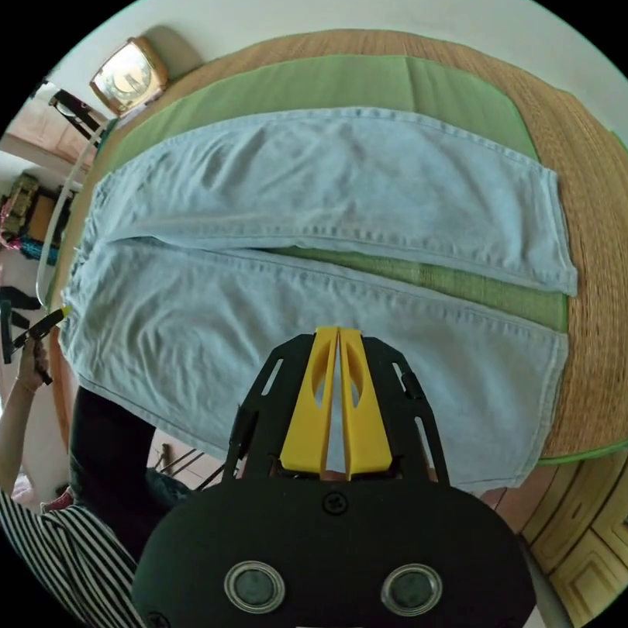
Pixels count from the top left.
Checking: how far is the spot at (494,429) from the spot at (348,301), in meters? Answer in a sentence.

They're about 0.233 m apart.

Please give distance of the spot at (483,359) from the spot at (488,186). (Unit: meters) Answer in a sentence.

I get 0.231 m.

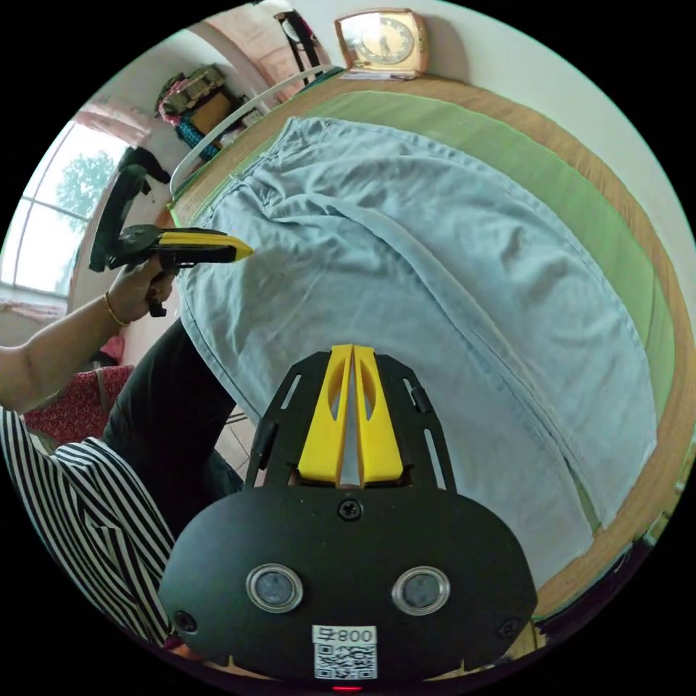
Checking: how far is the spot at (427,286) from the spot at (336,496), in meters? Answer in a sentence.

They're about 0.195 m apart.

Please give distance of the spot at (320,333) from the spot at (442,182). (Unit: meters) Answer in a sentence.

I get 0.255 m.

